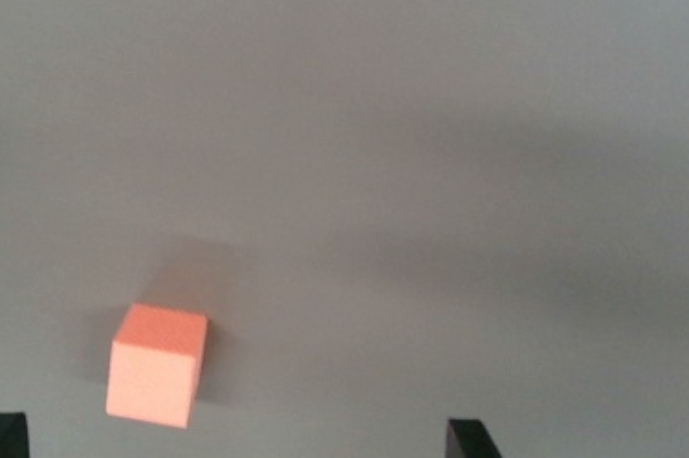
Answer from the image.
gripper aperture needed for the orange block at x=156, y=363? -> 6.6 cm
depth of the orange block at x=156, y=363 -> 51.2 cm
